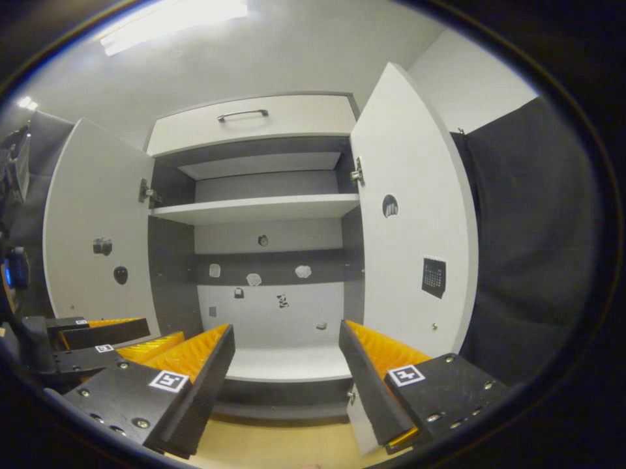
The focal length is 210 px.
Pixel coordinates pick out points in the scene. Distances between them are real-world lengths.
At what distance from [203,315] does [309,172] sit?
666 mm

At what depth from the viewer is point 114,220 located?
0.831 ft

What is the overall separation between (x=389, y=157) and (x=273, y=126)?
0.276 meters

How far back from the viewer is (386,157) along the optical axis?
28.3 cm

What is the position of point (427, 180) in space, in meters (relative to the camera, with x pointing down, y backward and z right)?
(-0.066, -0.195, 0.125)

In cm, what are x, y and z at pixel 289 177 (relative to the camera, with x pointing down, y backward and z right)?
(-21.9, -68.0, -7.4)

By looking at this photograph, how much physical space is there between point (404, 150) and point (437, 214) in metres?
0.106

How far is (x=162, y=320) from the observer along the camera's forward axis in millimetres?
372

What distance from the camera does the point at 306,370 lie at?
0.472 metres

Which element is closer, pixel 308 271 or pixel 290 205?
pixel 290 205

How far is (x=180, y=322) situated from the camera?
0.456 meters

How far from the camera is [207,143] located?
385mm

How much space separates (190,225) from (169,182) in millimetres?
178

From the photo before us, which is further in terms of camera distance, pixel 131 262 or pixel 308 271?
pixel 308 271

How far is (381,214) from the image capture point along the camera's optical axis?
325 millimetres

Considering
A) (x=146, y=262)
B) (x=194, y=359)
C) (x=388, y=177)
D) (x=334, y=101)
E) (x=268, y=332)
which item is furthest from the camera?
(x=268, y=332)

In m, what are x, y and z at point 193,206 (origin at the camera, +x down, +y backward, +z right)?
(-0.065, -0.363, -0.233)

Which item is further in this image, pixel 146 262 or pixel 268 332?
pixel 268 332

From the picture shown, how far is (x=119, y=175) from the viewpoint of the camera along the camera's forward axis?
259 mm

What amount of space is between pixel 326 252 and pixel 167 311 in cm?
50.8

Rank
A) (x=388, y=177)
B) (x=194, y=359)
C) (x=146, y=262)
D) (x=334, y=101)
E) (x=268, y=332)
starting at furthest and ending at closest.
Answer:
(x=268, y=332), (x=334, y=101), (x=146, y=262), (x=388, y=177), (x=194, y=359)

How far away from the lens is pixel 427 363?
6.9cm

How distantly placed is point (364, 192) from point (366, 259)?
5.71 inches
